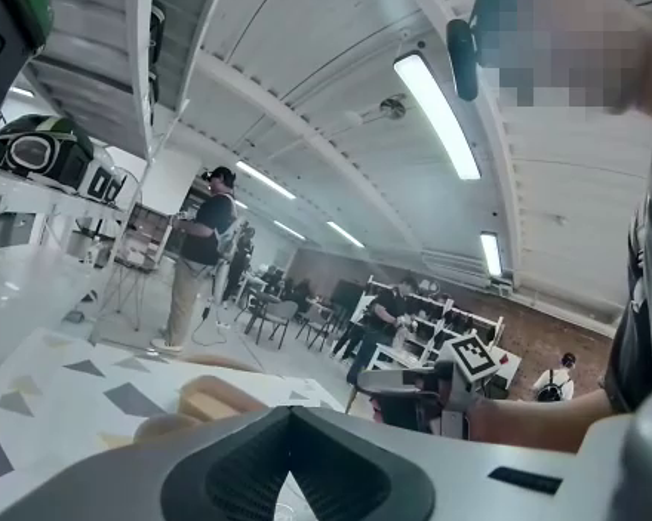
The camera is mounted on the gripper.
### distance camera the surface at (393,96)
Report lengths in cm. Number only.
156.7

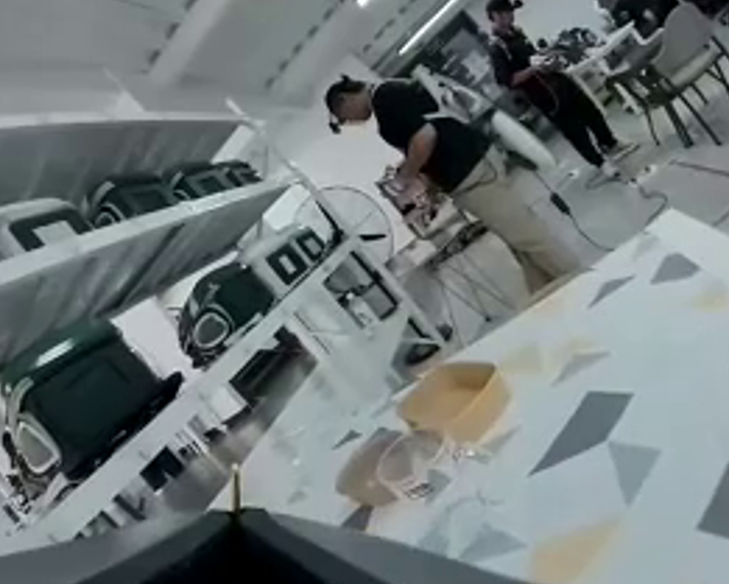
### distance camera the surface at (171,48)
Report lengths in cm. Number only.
249.6

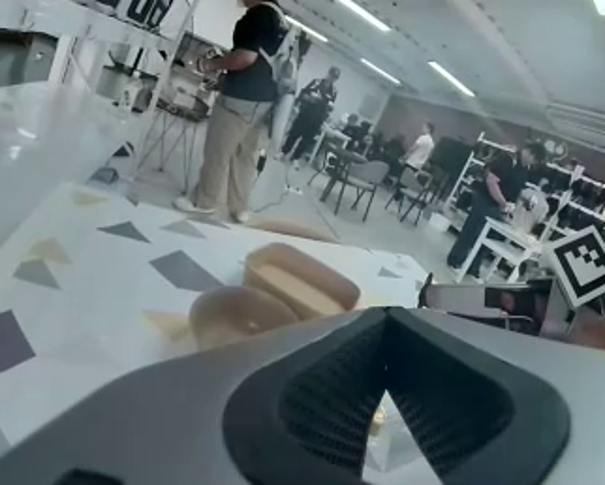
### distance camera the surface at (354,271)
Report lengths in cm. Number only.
59.7

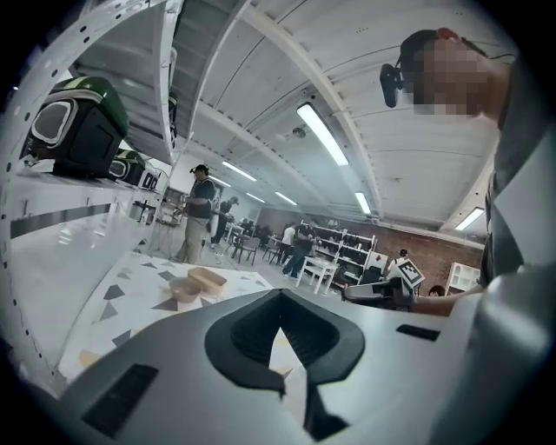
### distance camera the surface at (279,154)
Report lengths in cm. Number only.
300.5

